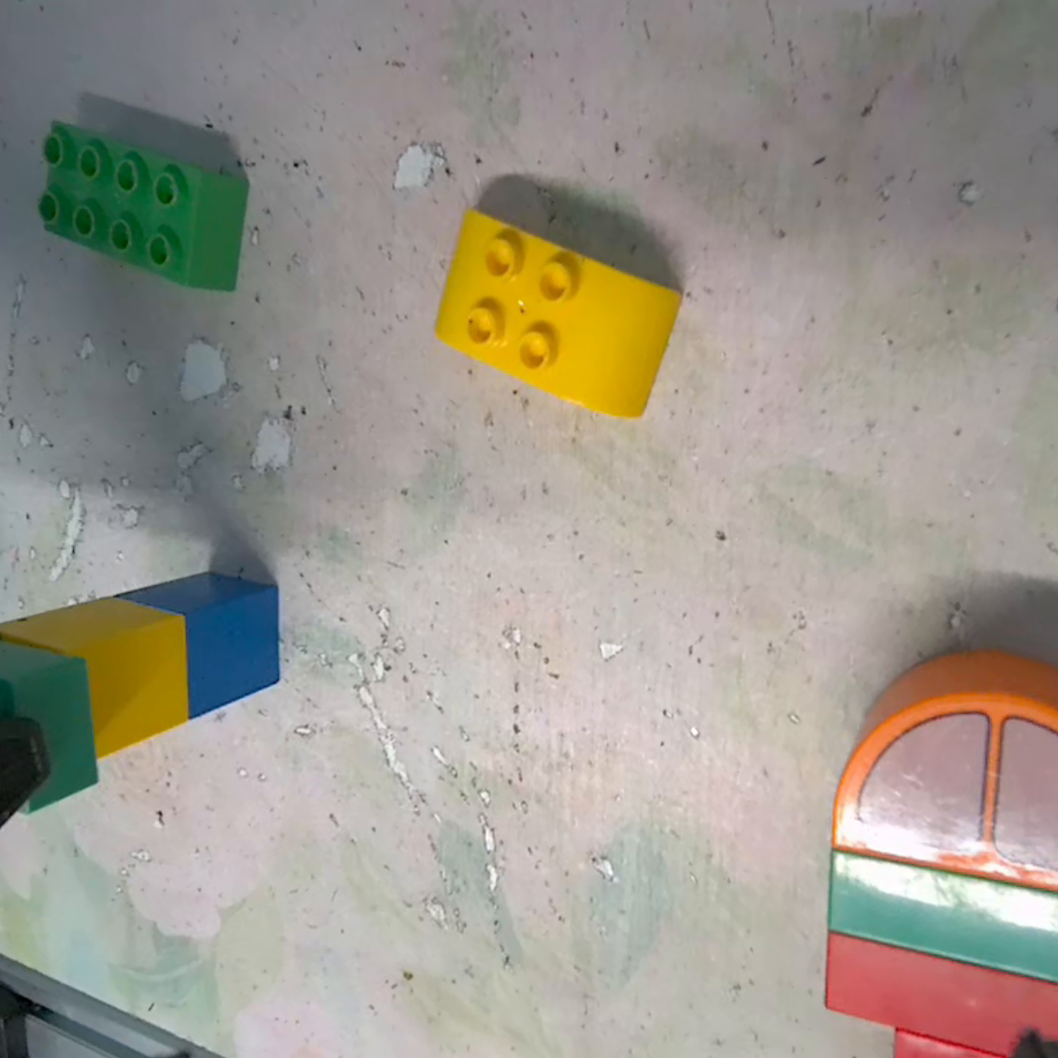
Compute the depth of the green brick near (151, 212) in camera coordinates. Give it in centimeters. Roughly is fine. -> Estimated at 27 cm.
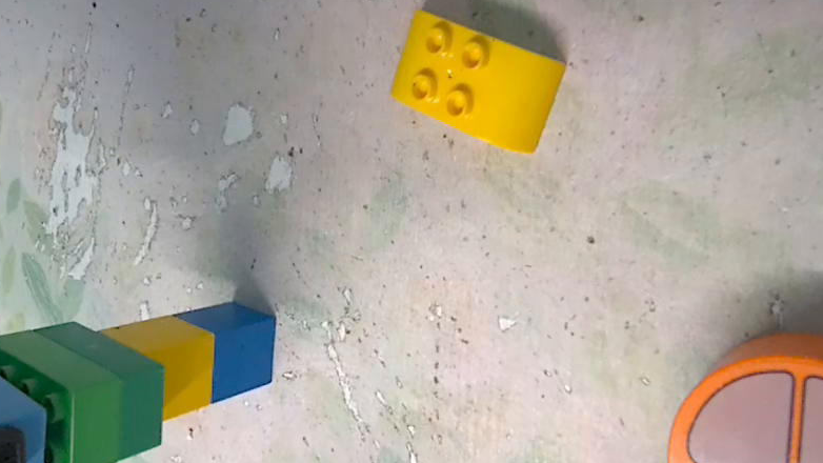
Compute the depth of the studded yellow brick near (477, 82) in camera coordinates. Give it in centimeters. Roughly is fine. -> Estimated at 25 cm.
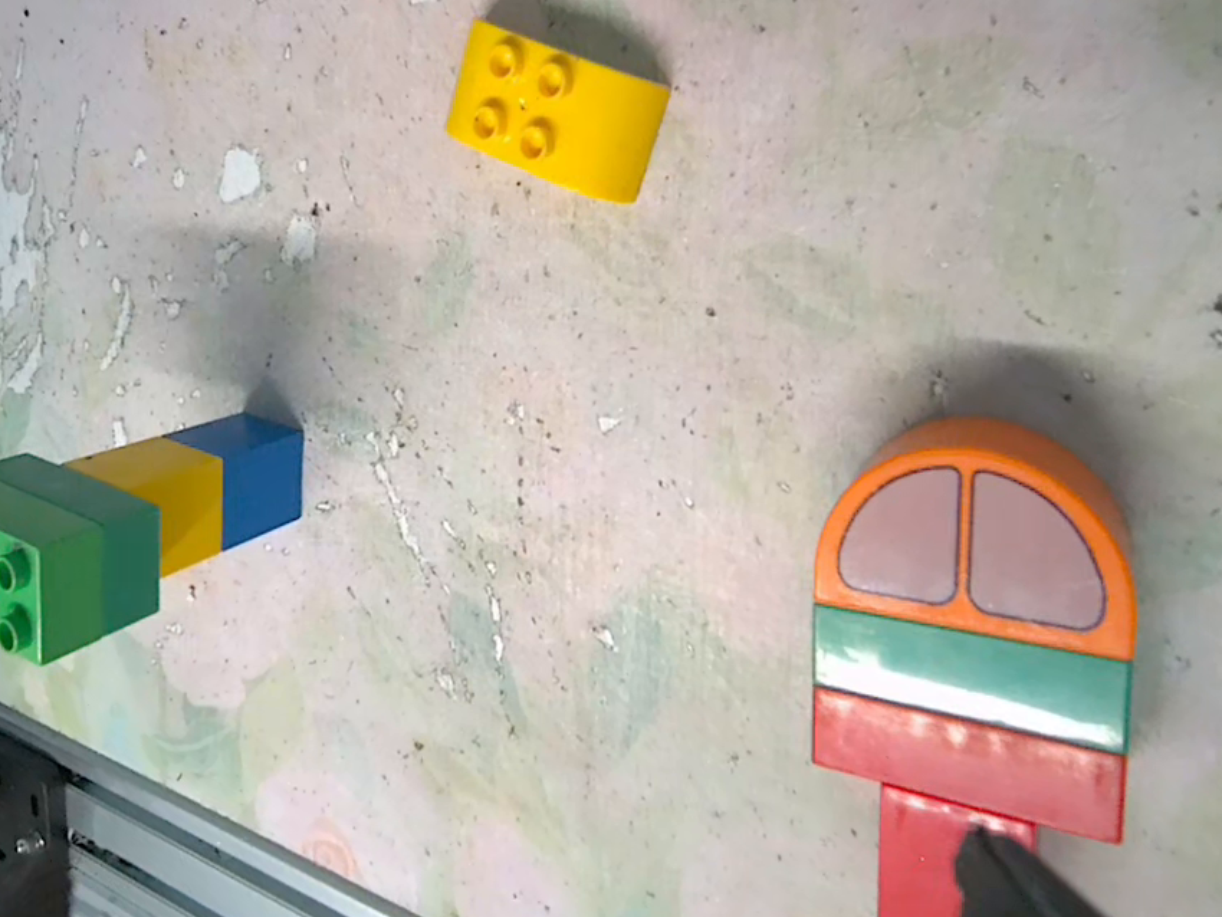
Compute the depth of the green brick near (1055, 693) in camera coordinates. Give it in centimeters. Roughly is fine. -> Estimated at 20 cm.
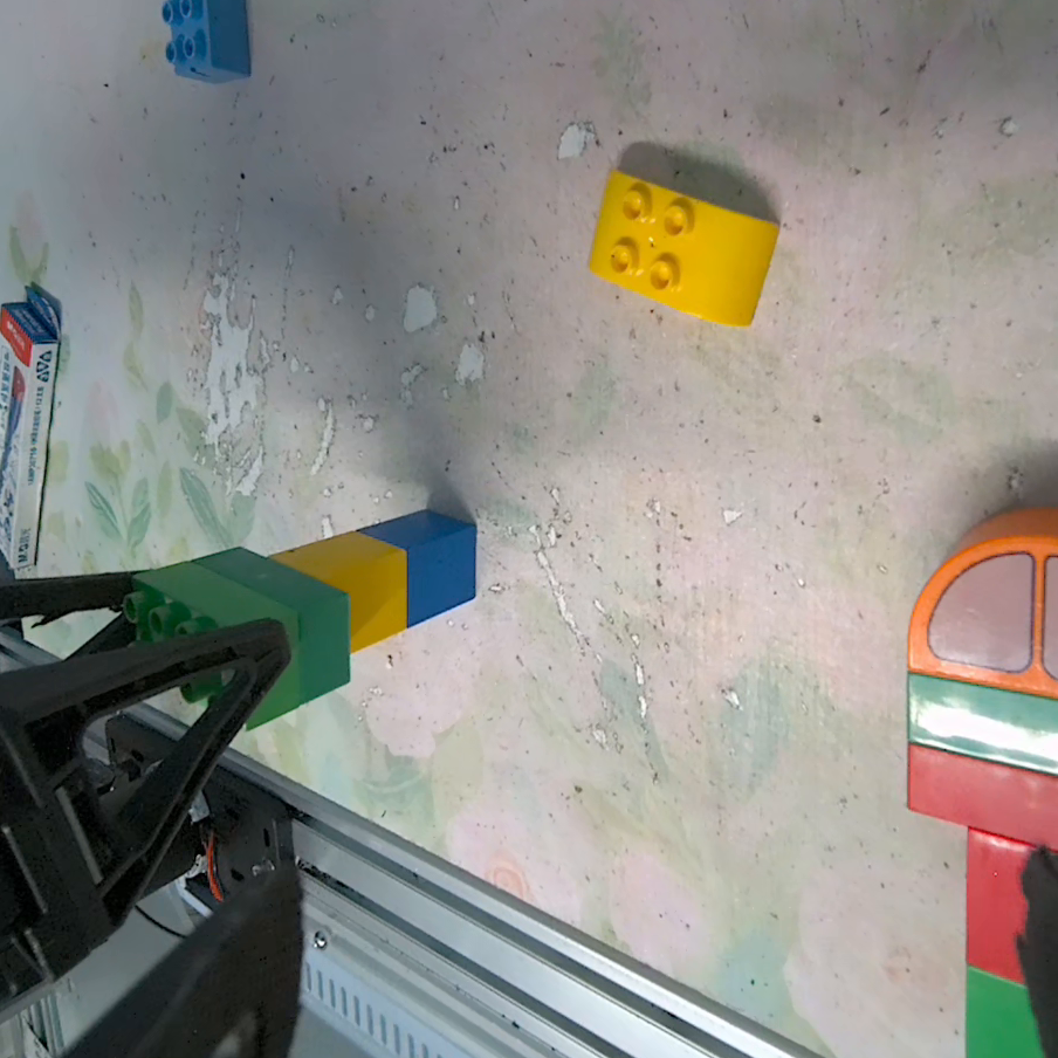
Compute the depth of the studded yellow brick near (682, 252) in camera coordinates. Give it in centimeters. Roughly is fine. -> Estimated at 24 cm.
